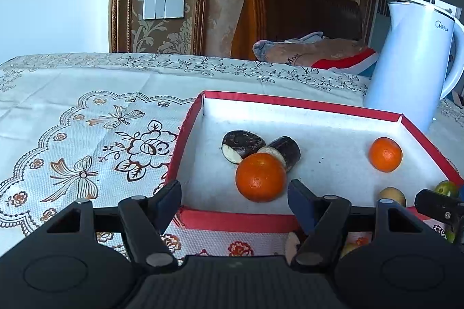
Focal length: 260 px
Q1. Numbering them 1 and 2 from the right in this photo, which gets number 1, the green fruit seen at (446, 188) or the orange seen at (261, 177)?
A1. the green fruit

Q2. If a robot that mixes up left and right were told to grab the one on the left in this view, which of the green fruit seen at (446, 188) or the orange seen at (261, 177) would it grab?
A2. the green fruit

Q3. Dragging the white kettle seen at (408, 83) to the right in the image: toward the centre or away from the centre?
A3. away from the centre

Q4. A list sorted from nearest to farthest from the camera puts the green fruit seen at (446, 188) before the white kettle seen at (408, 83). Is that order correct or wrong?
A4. correct

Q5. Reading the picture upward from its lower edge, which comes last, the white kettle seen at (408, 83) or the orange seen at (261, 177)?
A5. the white kettle

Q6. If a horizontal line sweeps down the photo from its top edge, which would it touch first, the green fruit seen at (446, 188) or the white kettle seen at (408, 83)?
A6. the white kettle

